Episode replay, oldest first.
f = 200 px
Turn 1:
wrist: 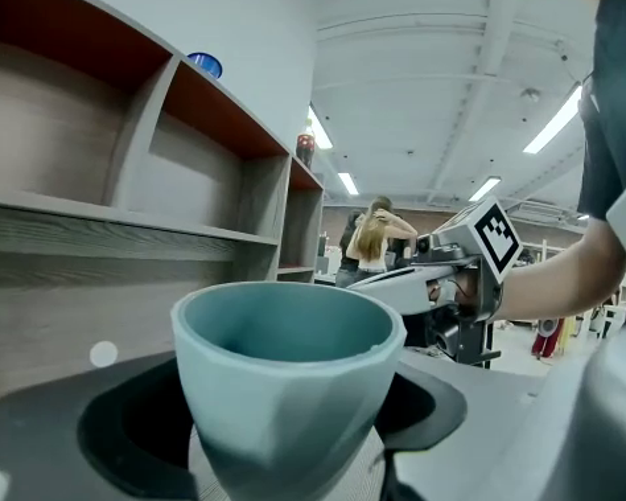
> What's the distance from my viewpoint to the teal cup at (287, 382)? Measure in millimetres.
Approximately 50 millimetres.
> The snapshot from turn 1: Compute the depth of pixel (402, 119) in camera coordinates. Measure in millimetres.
Its depth is about 2360 millimetres.
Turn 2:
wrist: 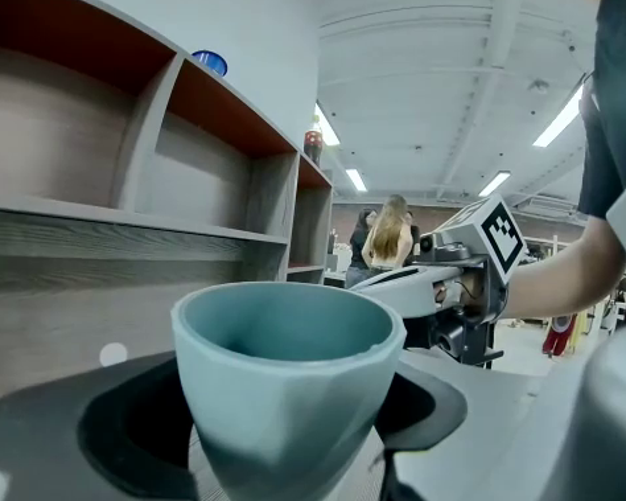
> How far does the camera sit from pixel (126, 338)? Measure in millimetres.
Close to 228 millimetres.
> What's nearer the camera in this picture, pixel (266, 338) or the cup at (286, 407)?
The cup at (286, 407) is nearer.
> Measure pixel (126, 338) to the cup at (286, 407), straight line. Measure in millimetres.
About 360 millimetres apart.
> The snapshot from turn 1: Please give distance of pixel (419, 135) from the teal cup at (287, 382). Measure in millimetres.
My estimate is 3488 millimetres.
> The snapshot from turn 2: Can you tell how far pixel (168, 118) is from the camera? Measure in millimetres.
Maybe 259 millimetres.
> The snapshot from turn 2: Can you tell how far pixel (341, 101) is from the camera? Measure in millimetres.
2225 millimetres.
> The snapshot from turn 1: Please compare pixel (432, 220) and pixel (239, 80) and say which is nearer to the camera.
pixel (239, 80)
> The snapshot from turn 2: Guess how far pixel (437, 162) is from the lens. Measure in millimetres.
Around 3327 millimetres.
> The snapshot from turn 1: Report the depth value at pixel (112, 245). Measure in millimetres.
208 millimetres or so.
